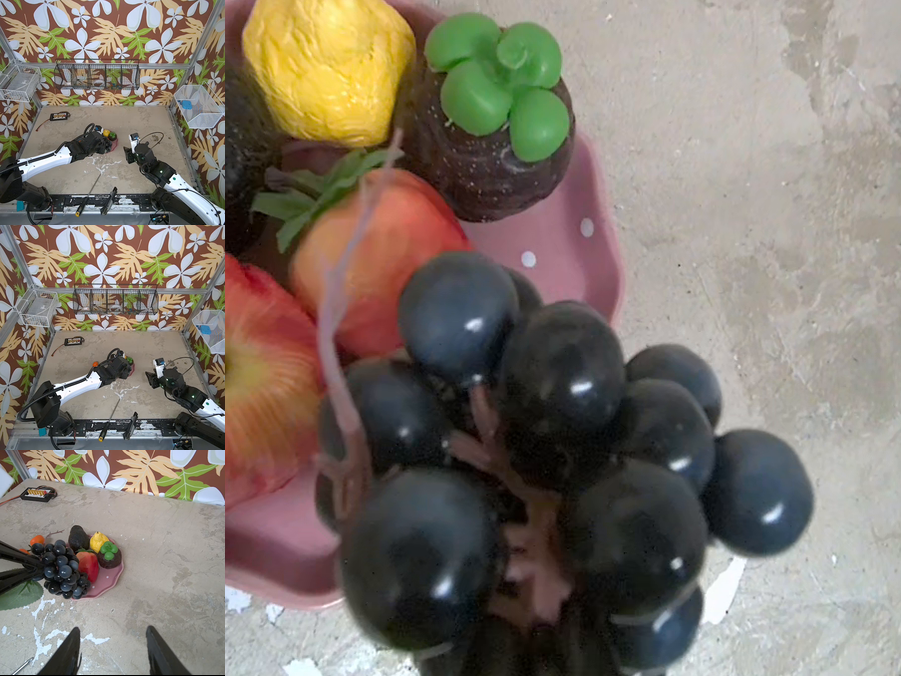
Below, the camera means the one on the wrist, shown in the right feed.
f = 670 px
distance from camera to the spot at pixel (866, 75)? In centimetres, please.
Roughly 32.9 centimetres
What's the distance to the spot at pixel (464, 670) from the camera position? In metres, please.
Roughly 0.081 metres
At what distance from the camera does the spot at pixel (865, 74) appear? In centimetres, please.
Roughly 32.9 centimetres
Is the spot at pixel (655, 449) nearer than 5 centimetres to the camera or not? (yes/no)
No
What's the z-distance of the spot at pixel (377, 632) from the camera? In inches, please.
Roughly 3.0 inches
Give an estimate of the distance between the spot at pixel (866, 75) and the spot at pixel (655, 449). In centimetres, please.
Roughly 30.4 centimetres
